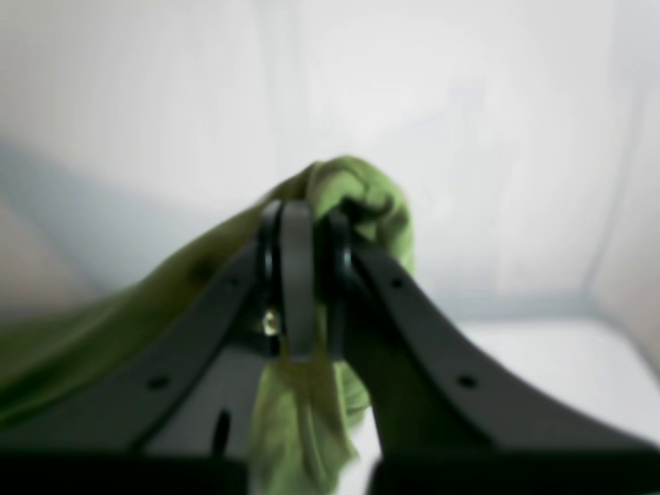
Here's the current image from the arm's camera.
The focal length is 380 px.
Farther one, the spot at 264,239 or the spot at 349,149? The spot at 349,149 is more distant.
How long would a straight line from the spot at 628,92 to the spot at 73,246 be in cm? It comes to 82.2 cm.
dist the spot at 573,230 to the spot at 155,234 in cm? That's roughly 65.8 cm.
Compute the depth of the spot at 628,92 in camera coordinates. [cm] 47.3 cm from the camera.
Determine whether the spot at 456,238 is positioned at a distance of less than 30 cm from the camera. No.
